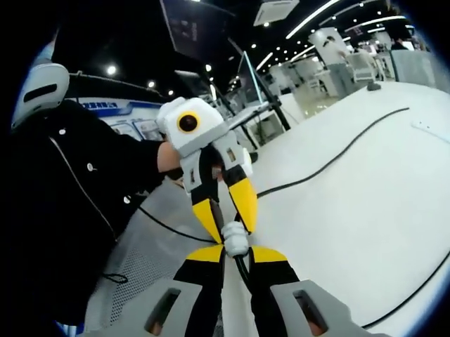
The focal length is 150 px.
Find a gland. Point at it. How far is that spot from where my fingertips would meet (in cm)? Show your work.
Where the fingertips would meet: at (234, 241), depth ≈ 12.5 cm
Gland: at (235, 239), depth ≈ 10.9 cm
Forward = object depth − fingertip depth = 10.9 − 12.5 = -1.6 cm
Right of the fingertips ≈ 0.0 cm
Down from the fingertips ≈ -1.0 cm
Distance = √(forward² + right² + down²) = √((-1.6)² + 0.0² + (-1.0)²) = 1.9 cm
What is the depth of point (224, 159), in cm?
17.0
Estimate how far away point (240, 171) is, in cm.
15.2
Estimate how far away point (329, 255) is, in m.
0.142
